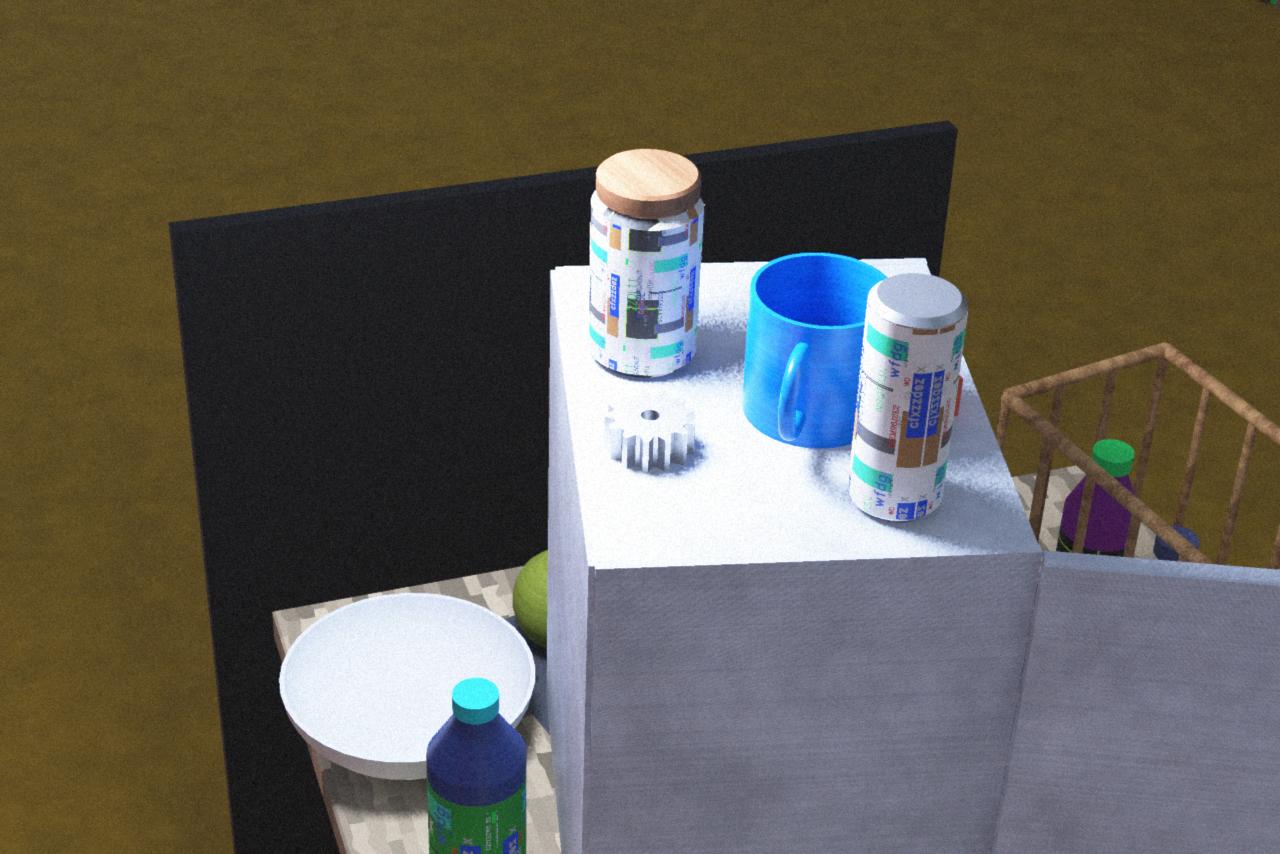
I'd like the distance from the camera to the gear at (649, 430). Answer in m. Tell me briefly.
In camera coordinates, the gear at (649, 430) has a depth of 1.25 m.
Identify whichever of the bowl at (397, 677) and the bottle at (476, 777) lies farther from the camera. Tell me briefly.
For the bowl at (397, 677) versus the bottle at (476, 777), the deeper object is the bowl.
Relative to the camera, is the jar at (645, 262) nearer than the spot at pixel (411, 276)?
yes
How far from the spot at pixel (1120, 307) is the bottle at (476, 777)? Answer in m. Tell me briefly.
Straight-line distance, the bottle at (476, 777) to the spot at pixel (1120, 307): 2.65 m.
